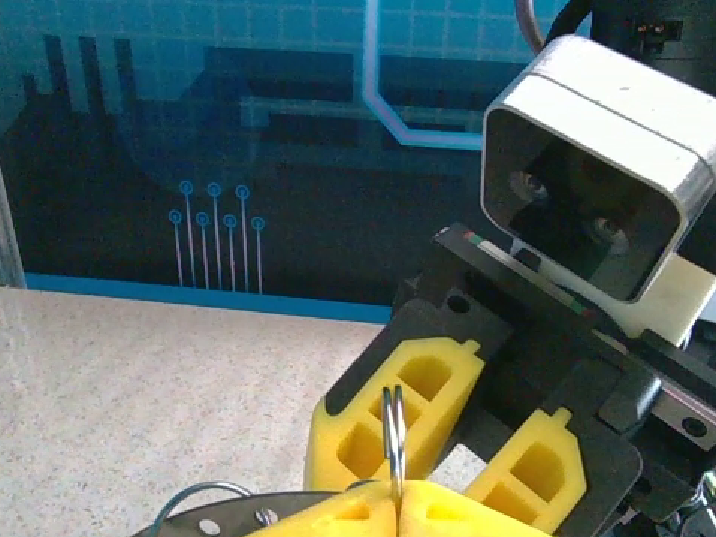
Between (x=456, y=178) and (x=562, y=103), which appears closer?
(x=562, y=103)

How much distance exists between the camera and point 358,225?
2.379 feet

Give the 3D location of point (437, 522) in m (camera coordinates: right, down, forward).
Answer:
(0.010, 0.033, 0.074)

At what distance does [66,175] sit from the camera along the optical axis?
77.0cm

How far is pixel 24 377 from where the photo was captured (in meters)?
0.57

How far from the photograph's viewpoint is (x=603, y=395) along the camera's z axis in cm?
13.2

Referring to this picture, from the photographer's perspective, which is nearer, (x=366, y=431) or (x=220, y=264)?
(x=366, y=431)

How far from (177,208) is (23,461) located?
1.250 ft

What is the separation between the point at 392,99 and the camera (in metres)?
0.67

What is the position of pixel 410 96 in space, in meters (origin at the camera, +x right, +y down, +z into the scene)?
(0.060, -0.193, 0.664)

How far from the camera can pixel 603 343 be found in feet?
0.46

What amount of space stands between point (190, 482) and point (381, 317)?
350mm

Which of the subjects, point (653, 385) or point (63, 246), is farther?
point (63, 246)

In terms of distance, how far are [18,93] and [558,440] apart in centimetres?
80.7

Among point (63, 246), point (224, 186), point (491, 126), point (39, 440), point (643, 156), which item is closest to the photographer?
point (643, 156)

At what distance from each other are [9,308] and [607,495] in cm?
74.9

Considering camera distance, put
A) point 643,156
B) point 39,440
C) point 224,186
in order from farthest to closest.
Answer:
1. point 224,186
2. point 39,440
3. point 643,156

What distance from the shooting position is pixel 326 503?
0.264 ft

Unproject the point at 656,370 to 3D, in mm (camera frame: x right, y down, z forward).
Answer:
(78, 27, 146)

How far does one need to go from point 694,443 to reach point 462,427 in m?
0.06

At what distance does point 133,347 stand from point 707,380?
1.930 ft

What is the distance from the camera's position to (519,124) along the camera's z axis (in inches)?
4.49

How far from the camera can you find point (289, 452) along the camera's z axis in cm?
46.9
